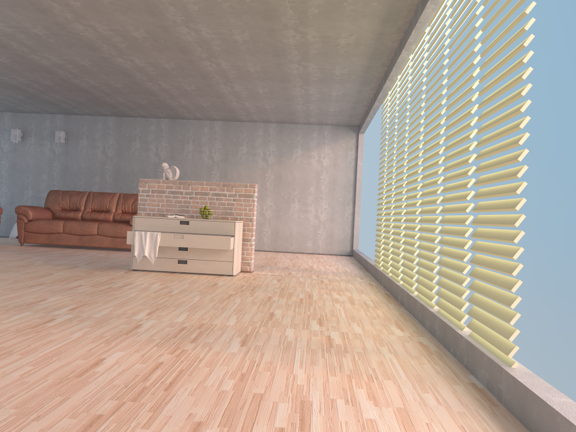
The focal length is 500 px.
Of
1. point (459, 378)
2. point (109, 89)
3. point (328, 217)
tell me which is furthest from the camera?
point (328, 217)

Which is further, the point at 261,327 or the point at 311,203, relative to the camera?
the point at 311,203

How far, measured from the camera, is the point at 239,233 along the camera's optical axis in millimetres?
5654

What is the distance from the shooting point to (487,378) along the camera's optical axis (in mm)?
2100

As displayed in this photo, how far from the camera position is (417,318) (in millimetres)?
3518

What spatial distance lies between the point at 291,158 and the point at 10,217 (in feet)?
18.6

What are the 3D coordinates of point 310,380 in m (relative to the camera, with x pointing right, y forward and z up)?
(0.09, 2.10, -0.69)

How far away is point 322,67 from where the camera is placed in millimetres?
5883

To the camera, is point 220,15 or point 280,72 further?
point 280,72

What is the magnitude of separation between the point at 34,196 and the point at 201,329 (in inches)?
326

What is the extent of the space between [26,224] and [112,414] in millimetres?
7332

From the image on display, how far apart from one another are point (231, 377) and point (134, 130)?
27.7 feet

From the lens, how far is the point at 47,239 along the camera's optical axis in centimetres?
801

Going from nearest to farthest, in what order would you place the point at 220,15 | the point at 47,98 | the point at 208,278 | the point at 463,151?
the point at 463,151
the point at 220,15
the point at 208,278
the point at 47,98

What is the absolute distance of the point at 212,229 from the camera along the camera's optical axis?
5482 millimetres

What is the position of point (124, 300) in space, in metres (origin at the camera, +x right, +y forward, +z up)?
(-1.22, 3.72, -0.63)

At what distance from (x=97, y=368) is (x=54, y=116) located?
896cm

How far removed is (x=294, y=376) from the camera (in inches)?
84.7

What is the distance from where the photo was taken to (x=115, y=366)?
2.16 metres

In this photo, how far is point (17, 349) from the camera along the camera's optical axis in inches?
92.0

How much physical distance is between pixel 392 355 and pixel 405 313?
1.28 metres

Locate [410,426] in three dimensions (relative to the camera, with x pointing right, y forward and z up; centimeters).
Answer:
(41, 168, -71)

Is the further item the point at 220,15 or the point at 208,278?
the point at 208,278
